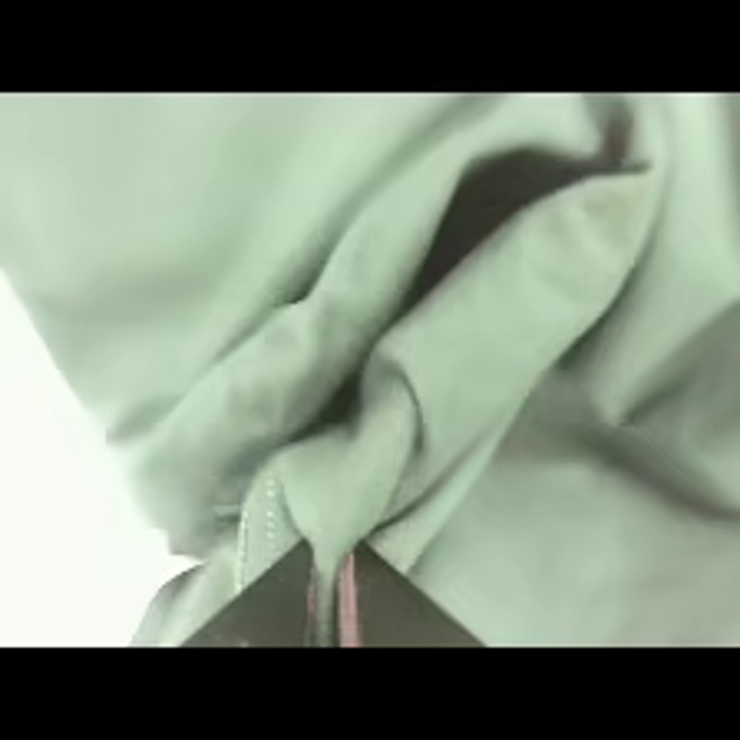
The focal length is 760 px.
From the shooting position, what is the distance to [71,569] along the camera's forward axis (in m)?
0.320

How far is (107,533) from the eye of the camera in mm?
312

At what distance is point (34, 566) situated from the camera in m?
0.322

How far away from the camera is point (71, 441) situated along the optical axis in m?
0.308

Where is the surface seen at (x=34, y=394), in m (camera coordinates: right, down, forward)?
(-0.116, -0.007, 0.307)

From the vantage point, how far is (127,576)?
31.4 centimetres

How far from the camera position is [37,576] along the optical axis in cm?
32.3

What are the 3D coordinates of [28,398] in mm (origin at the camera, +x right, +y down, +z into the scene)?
(-119, -5, 308)

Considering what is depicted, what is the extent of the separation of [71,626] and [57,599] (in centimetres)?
1.3

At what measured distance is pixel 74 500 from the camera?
312 millimetres

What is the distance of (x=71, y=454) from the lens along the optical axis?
1.012ft

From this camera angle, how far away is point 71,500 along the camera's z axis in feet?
1.025

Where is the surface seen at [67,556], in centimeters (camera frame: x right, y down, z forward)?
(-10.7, 6.1, 31.9)
